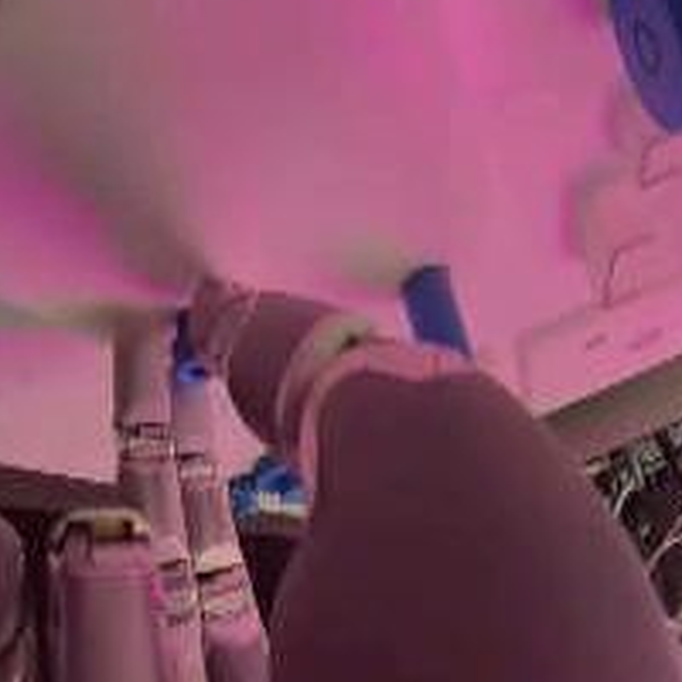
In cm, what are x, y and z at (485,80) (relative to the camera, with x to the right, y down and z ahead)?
(3.6, -5.3, 10.8)

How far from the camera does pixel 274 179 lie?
115mm

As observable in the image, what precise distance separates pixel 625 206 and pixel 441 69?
8.4cm

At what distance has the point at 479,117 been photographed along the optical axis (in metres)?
0.117

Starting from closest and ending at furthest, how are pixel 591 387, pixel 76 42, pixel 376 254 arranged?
pixel 76 42 < pixel 376 254 < pixel 591 387

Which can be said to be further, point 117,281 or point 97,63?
point 117,281

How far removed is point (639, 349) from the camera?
0.909 ft

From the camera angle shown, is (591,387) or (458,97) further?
(591,387)

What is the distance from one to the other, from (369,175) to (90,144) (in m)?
0.069

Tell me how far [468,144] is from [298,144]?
4.7cm

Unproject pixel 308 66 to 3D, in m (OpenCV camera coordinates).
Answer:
(-0.006, -0.047, 0.095)

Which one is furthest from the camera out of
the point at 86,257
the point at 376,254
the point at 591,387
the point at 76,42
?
the point at 591,387

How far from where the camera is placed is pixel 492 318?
0.663 feet

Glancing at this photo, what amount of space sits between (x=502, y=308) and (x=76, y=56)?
0.565ft

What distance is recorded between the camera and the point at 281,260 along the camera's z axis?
0.139 meters

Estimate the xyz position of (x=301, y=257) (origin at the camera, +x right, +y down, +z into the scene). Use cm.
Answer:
(-1.2, -2.1, 14.1)

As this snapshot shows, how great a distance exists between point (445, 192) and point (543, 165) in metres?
0.033

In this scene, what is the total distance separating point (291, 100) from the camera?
3.93 inches

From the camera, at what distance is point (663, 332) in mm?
268

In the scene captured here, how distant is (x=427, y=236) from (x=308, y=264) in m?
0.039

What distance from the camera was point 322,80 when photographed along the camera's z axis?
9.8cm

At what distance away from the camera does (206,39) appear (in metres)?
0.083

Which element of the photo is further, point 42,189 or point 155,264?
point 155,264
